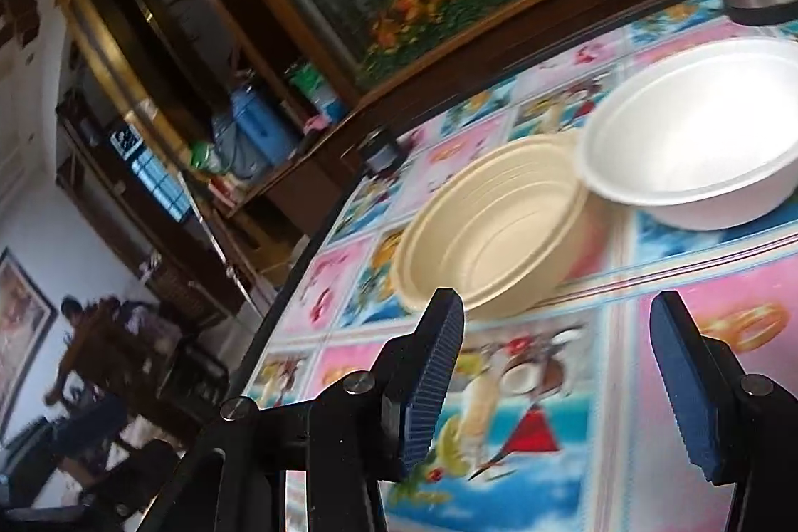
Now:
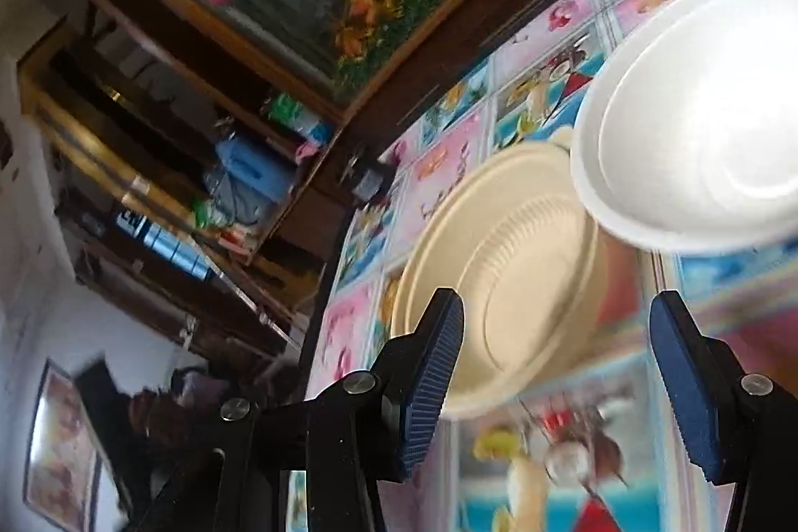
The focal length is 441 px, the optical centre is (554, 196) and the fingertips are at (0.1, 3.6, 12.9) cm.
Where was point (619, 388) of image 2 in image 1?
[575, 323]
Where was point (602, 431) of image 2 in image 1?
[553, 355]
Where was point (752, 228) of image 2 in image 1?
[693, 219]
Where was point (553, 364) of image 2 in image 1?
[523, 302]
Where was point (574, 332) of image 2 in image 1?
[545, 279]
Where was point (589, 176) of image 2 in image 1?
[586, 158]
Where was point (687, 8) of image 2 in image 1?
[688, 61]
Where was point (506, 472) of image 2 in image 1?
[465, 387]
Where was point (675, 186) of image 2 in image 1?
[649, 182]
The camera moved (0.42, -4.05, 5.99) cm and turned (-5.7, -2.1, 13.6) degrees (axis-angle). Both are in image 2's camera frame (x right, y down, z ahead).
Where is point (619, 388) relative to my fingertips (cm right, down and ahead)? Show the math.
Same point in image 1: (575, 323)
Lens distortion: too large to triangulate
Depth by eye ≈ 17.0 cm
Right of the camera ≈ 2.7 cm
Down from the camera ≈ 8.0 cm
Offset = (right, down, depth) - fingertips = (2.7, 8.0, 17.0) - (0.1, 3.6, 12.9) = (2.6, 4.4, 4.1) cm
Is that point where the fingertips would close? no
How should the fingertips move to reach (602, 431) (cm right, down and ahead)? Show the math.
Same point in image 1: (553, 355)
Lens distortion: too large to triangulate
Depth by eye ≈ 16.3 cm
Right of the camera ≈ 2.0 cm
Down from the camera ≈ 9.7 cm
Offset = (right, down, depth) - fingertips = (2.0, 9.7, 16.3) - (0.1, 3.6, 12.9) = (1.9, 6.1, 3.4) cm
Is that point where the fingertips would close? no
